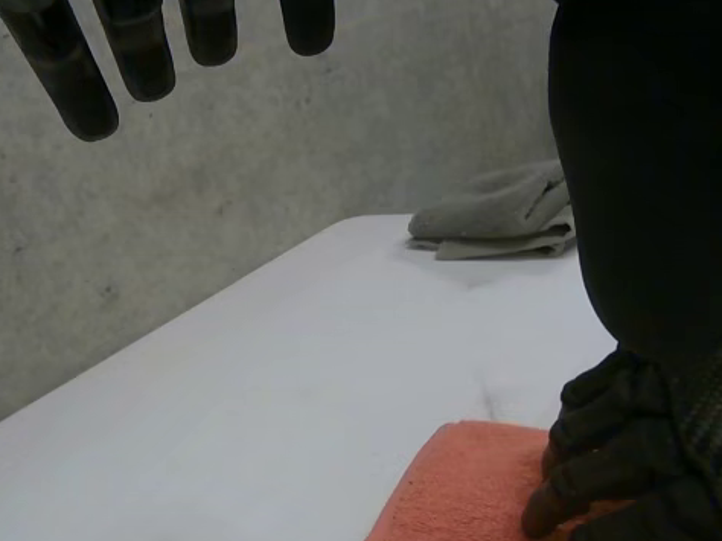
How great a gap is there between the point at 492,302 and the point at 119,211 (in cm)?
47.3

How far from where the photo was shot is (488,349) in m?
0.509

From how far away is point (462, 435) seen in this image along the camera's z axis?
37.3 centimetres

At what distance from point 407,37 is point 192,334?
2.465 feet

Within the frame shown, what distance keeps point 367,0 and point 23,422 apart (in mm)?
879

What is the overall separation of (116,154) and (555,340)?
0.562m

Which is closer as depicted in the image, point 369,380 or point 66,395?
point 369,380

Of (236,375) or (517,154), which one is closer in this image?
(236,375)

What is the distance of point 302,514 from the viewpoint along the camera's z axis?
38.1cm

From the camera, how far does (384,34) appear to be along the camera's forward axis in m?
1.114

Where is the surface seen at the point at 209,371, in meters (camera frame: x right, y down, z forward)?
(-0.158, 0.104, 0.613)

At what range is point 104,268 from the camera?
0.729 metres

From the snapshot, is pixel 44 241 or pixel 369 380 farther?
pixel 44 241

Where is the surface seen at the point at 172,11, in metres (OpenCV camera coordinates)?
(-0.254, -0.350, 0.782)

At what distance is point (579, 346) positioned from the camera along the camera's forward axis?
48.1cm

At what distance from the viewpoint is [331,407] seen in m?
0.487

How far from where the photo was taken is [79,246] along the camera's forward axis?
0.705 m

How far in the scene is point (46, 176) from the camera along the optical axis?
26.48 inches

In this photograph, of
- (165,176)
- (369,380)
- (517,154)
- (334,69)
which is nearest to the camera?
(369,380)

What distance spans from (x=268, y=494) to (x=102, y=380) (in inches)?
14.08

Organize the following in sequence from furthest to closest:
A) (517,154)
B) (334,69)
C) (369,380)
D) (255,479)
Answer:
(517,154) → (334,69) → (369,380) → (255,479)

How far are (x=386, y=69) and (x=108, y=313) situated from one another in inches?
26.84

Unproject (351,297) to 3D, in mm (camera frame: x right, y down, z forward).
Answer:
(-12, 31, 693)
